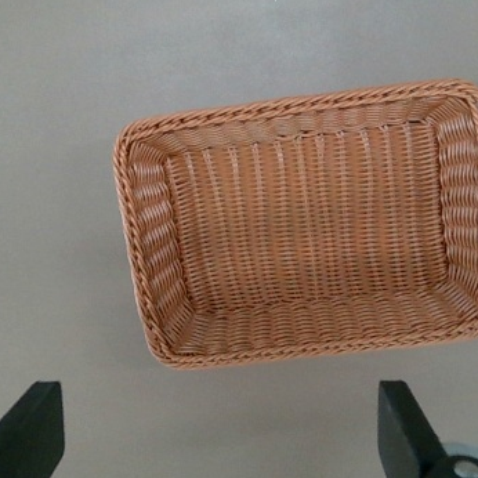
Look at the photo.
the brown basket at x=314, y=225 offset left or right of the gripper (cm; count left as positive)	-7
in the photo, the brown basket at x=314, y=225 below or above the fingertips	above
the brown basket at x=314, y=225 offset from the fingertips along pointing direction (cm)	39
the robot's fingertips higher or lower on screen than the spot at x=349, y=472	higher
